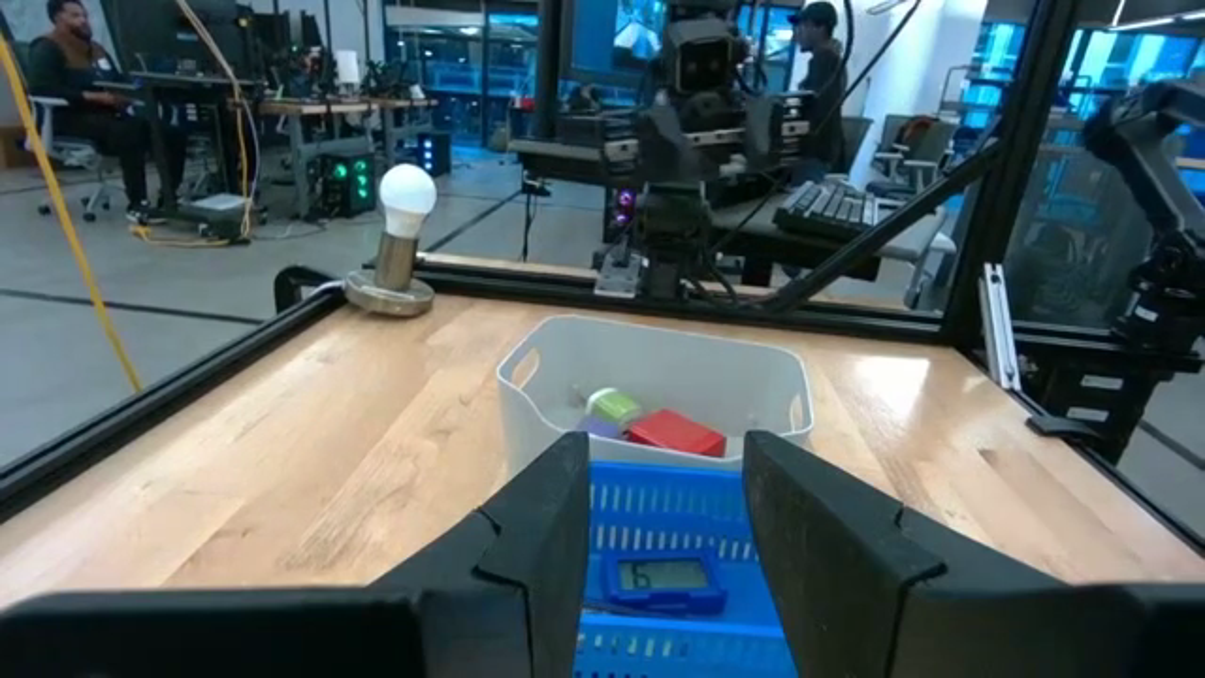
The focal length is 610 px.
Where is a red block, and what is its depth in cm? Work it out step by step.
Location: (667, 432)
Opposite edges: (635, 423), (725, 441)
Apparent size = √((725 − 635)² + (441 − 423)²) = 92 px
Physical size ≈ 6.4 cm
Depth = focal length × physical size ÷ apparent size = 610 × 6.4 ÷ 92 = 42.4 cm
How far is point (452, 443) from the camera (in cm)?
44.7
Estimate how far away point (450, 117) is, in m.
5.095
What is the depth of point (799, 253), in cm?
94.6
